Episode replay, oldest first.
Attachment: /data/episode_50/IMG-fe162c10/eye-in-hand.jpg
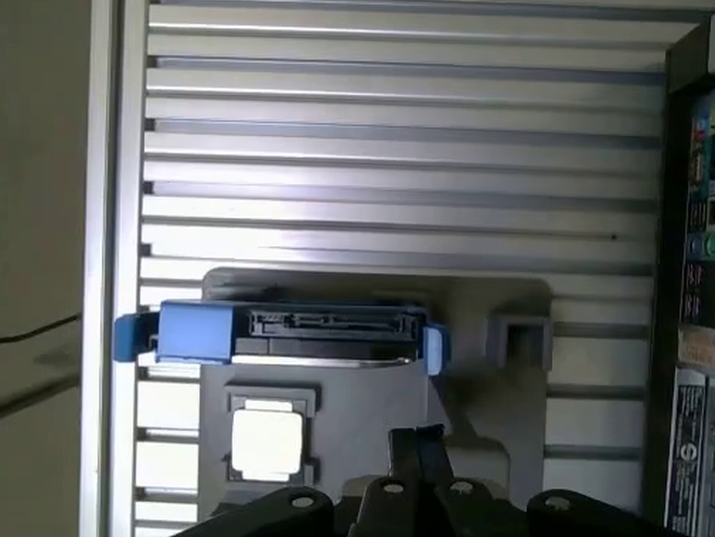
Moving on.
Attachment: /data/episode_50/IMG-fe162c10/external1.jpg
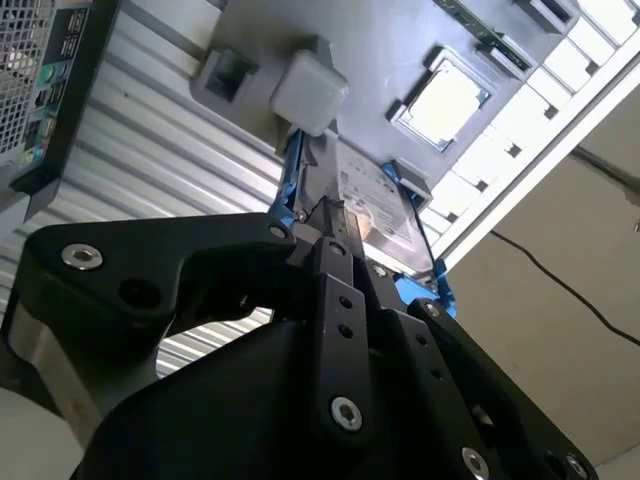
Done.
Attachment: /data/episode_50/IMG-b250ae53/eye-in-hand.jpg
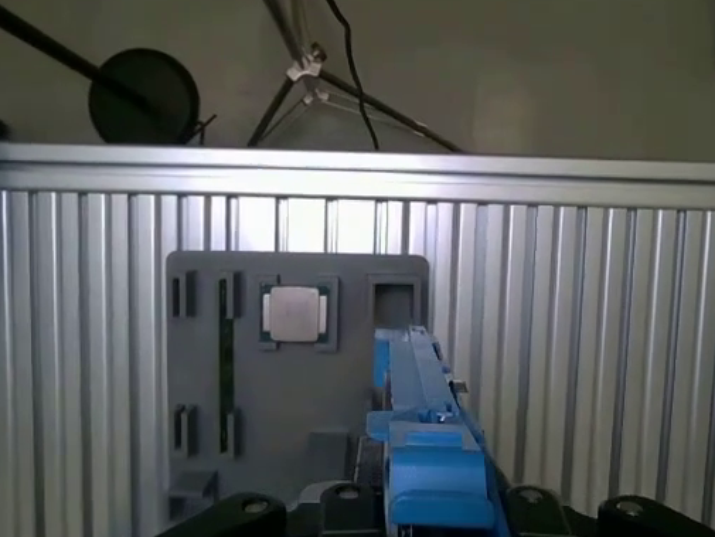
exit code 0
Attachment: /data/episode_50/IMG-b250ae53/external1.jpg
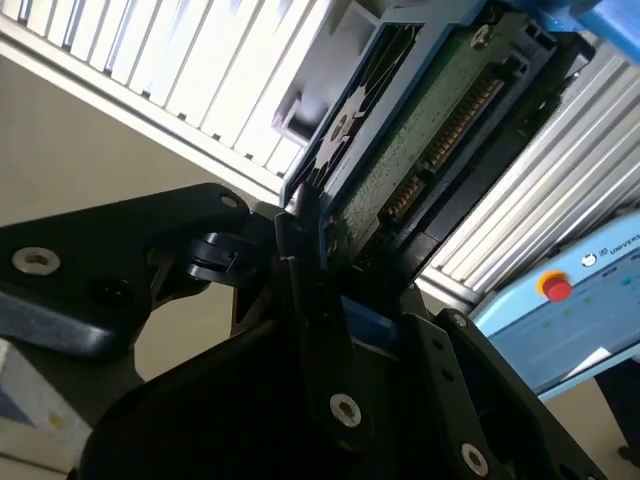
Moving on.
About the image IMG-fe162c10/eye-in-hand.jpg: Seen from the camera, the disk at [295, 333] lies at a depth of 199 millimeters.
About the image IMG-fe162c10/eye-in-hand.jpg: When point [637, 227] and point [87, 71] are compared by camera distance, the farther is point [87, 71].
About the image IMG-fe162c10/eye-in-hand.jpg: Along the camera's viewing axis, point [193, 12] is 355 millimeters out.
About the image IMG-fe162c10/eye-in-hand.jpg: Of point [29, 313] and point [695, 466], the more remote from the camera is point [29, 313].
